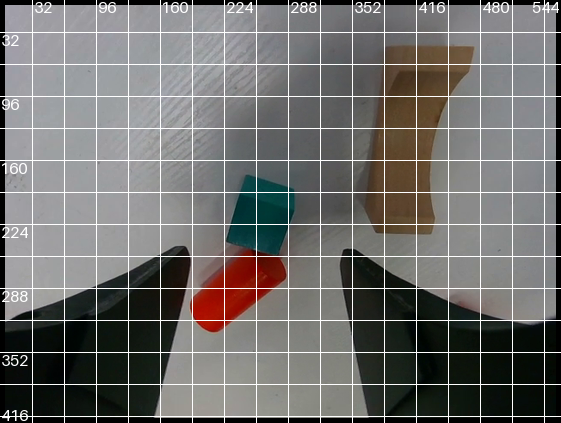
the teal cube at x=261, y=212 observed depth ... 144 mm
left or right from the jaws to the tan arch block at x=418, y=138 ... Right
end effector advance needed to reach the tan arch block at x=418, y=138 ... 37 mm
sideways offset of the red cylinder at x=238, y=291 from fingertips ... 13 mm to the left
